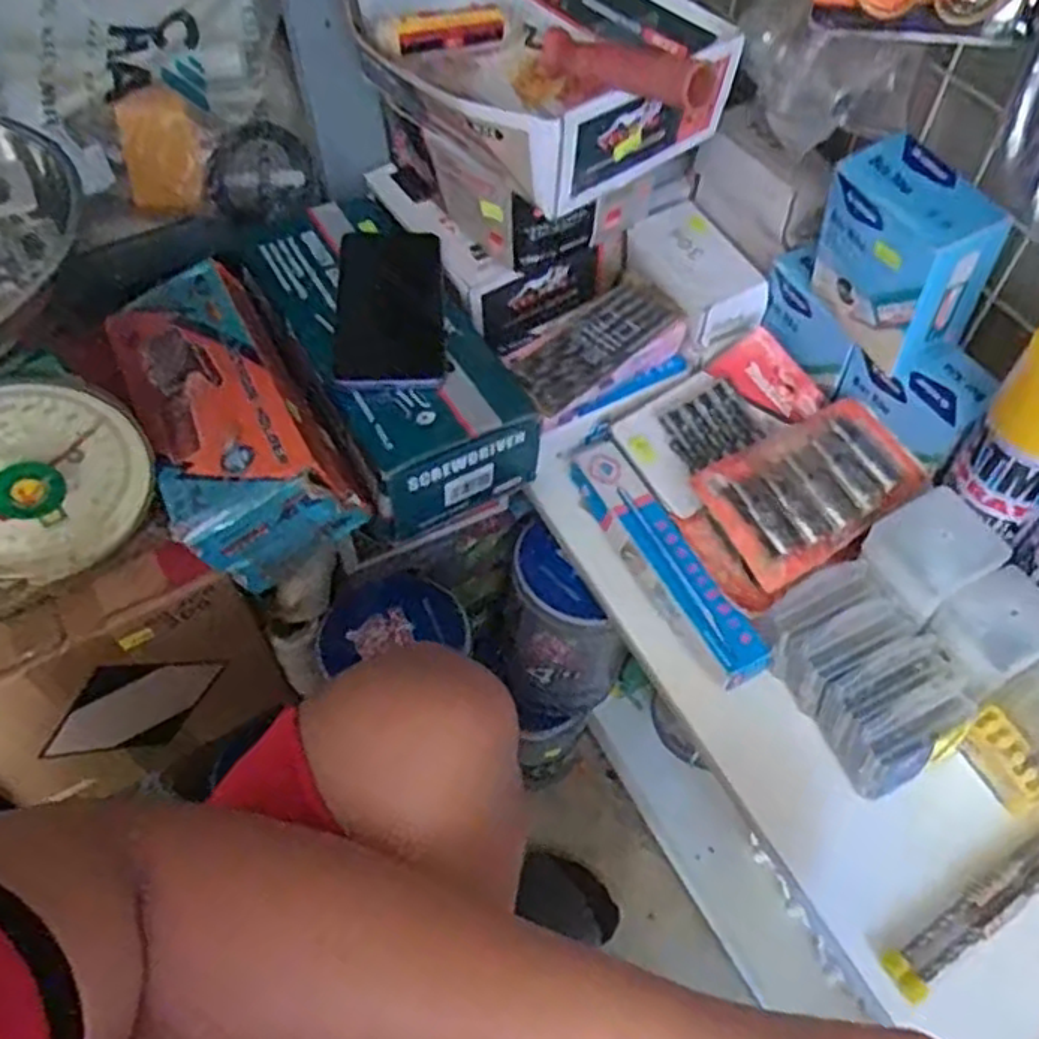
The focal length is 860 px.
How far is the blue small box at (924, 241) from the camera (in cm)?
54.6
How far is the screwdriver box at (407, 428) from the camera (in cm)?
65.3
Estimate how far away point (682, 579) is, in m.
0.603
